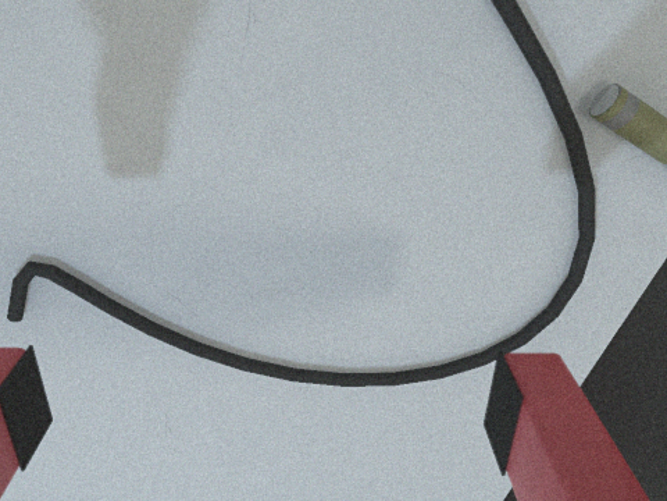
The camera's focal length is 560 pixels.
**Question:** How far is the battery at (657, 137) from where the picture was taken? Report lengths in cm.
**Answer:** Roughly 15.8 cm from the viewpoint.

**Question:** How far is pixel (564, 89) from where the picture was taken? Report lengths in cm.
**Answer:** Roughly 16.1 cm from the viewpoint.

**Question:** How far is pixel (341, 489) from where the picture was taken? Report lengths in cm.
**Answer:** Roughly 24.2 cm from the viewpoint.

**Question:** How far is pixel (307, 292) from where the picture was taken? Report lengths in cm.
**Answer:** Roughly 19.1 cm from the viewpoint.

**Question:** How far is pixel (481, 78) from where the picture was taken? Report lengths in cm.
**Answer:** Roughly 15.8 cm from the viewpoint.

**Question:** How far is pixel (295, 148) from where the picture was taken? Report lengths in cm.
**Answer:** Roughly 16.5 cm from the viewpoint.

